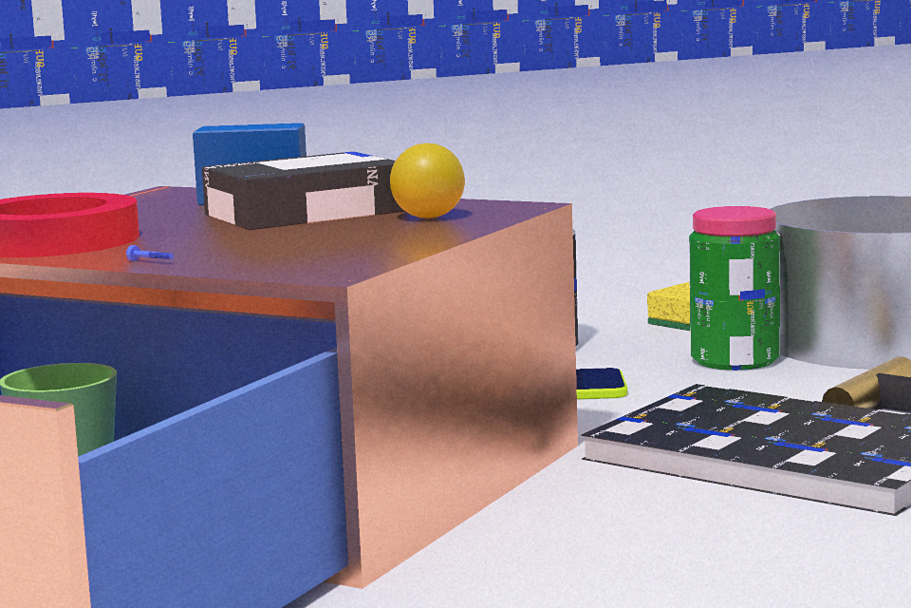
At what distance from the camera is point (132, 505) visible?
0.856 meters

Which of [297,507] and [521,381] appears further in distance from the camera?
[521,381]

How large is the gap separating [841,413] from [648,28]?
349.9 cm

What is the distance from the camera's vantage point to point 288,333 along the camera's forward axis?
1.110 metres

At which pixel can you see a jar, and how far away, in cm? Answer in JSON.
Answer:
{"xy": [734, 288], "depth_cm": 146.7}

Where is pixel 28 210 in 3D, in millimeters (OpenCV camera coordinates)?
(-291, -64, 1210)

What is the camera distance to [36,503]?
32.15 inches

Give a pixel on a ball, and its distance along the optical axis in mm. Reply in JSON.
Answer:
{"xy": [427, 180], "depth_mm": 1187}

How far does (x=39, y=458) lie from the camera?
0.810 metres

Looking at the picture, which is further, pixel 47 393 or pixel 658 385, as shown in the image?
pixel 658 385

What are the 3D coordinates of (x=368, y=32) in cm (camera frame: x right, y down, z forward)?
(-21.5, -67.0, 439.2)

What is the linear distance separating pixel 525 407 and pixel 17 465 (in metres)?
0.462

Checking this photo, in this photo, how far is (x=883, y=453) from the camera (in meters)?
1.183

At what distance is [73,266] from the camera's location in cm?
108.8

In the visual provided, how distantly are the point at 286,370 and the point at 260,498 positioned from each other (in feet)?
0.237

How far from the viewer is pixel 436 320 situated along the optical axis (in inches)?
42.79

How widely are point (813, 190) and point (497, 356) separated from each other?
1362 mm

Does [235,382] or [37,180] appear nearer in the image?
[235,382]

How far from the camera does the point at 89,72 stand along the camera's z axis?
4.155m
